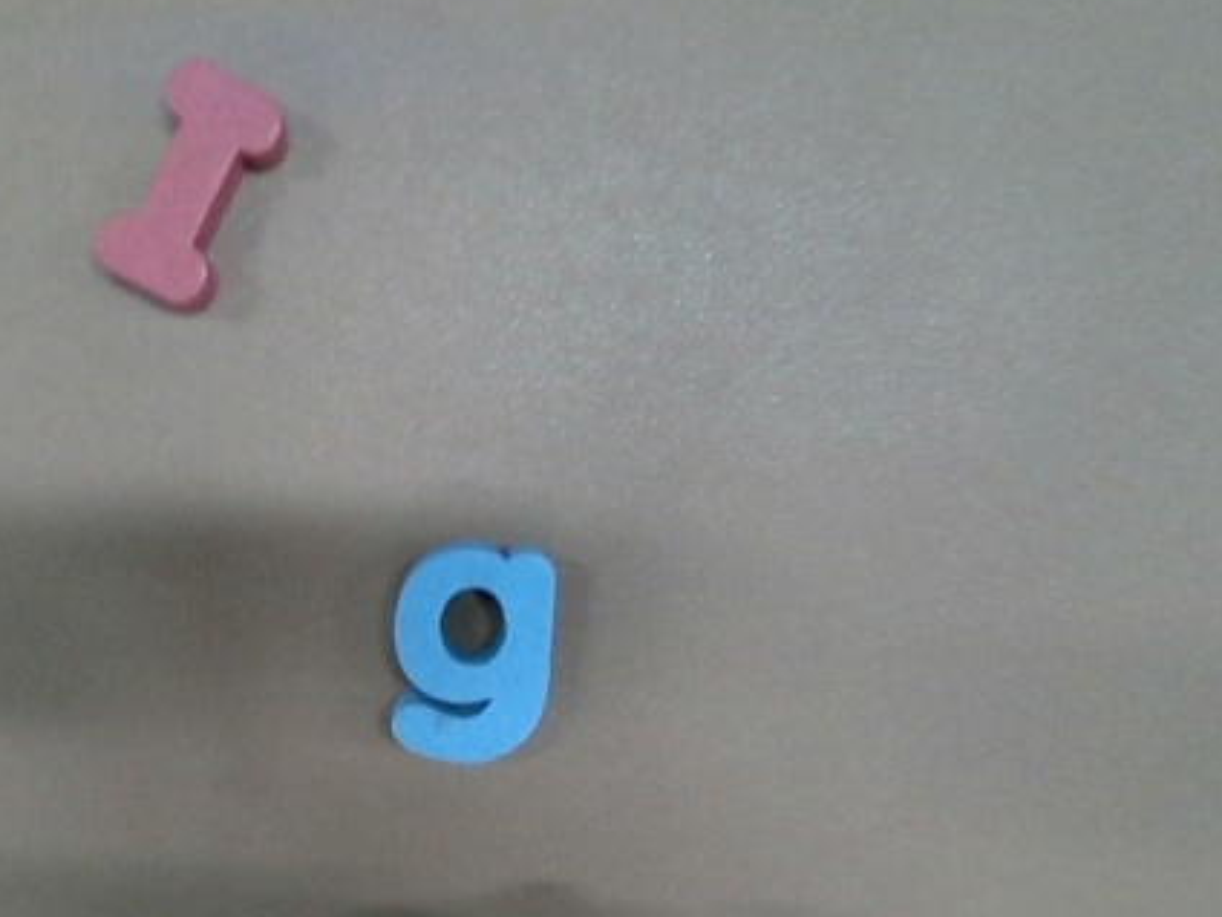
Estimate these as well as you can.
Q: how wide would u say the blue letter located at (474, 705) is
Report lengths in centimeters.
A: 2.2 cm
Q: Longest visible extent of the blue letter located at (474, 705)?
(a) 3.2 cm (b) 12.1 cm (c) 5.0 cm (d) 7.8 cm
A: a
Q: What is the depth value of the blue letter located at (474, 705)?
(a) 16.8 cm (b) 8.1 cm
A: a
